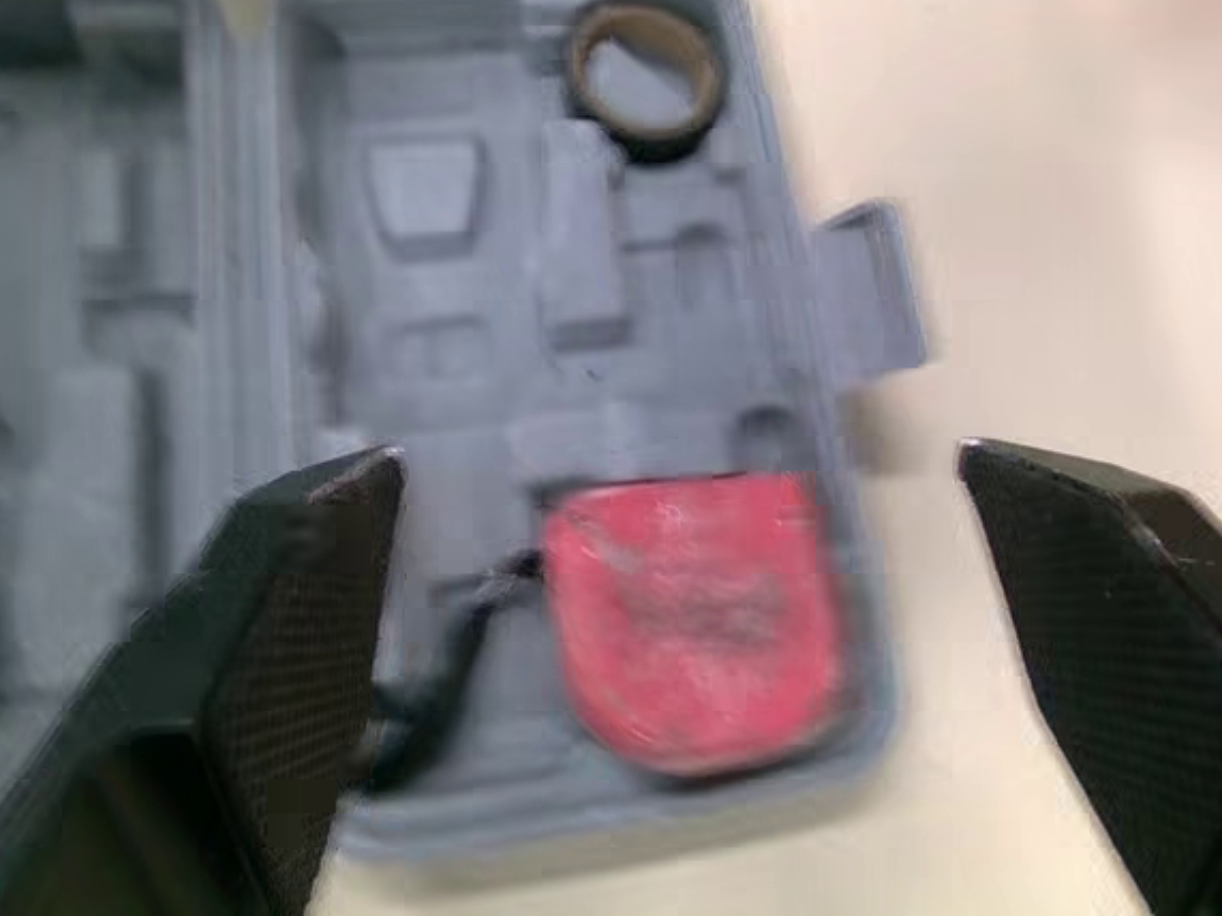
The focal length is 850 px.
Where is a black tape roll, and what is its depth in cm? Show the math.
Pixel: (655, 33)
Edge pixels: (579, 22), (707, 129)
Size in the image = √((707 - 579)² + (129 - 22)²) = 167 px
True size ≈ 4.4 cm
Depth = focal length · true size / size in the image = 850 · 4.4 / 167 = 22.4 cm
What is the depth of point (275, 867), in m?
0.06
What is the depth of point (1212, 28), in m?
0.28
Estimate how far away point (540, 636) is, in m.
0.19
